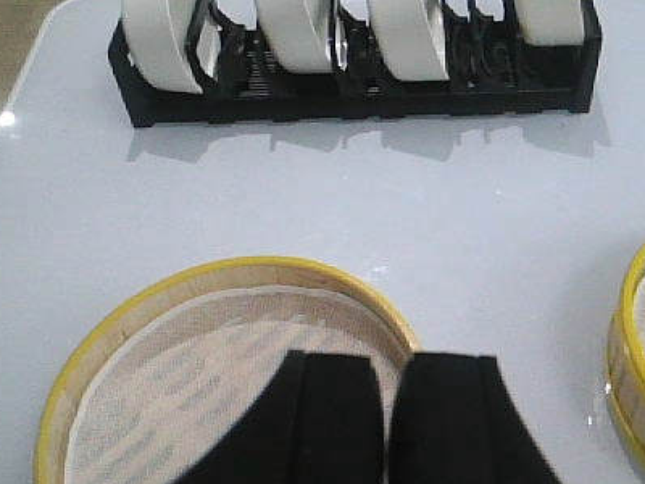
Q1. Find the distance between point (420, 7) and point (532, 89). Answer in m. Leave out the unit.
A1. 0.125

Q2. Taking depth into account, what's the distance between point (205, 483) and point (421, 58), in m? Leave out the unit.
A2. 0.589

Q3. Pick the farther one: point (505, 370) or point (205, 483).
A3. point (505, 370)

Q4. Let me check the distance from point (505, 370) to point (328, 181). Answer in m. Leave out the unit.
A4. 0.221

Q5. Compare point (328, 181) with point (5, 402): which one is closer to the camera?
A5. point (5, 402)

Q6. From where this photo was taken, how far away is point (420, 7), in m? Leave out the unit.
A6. 0.606

